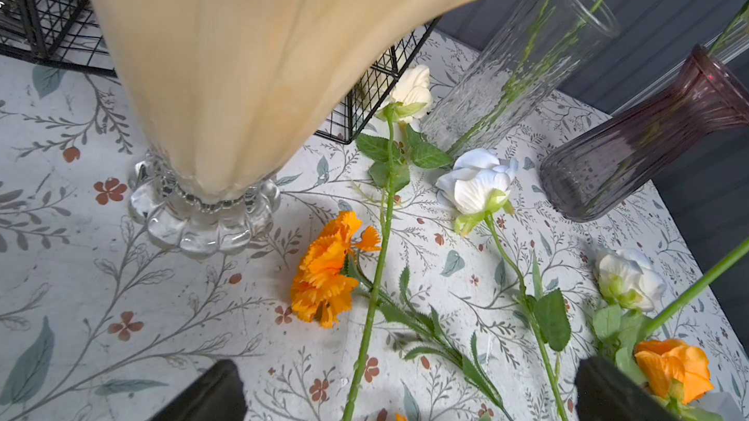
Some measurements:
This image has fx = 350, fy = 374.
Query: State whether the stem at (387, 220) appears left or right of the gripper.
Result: left
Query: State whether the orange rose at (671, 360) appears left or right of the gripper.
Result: right
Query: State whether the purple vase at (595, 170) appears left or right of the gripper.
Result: right
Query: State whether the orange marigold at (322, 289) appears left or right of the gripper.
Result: left
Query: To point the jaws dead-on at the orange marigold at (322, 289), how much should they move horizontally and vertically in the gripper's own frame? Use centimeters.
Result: left 5.3 centimeters; down 6.9 centimeters
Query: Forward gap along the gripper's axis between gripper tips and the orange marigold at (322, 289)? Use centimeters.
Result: 10.3 centimeters
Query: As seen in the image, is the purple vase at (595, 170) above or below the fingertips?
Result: above
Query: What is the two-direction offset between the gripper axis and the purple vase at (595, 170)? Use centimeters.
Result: right 23.6 centimeters; down 10.1 centimeters
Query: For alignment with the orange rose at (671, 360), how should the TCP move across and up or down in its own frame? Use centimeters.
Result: right 27.4 centimeters; down 23.2 centimeters
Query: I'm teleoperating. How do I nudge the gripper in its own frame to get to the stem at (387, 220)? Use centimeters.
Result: left 1.5 centimeters; down 6.7 centimeters; forward 17.4 centimeters
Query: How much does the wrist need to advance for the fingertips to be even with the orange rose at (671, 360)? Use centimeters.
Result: 17.8 centimeters
